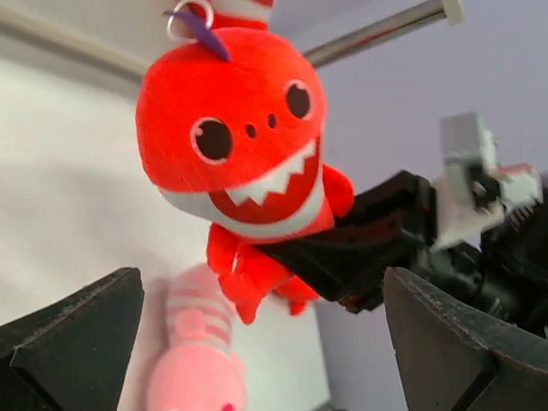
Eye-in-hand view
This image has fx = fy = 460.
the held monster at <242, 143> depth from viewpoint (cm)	24.2
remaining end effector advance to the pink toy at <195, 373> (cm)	7.1
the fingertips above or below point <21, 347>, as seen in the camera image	above
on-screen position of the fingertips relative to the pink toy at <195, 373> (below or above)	above
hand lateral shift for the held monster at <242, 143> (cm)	left by 1.4
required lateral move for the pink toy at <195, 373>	left
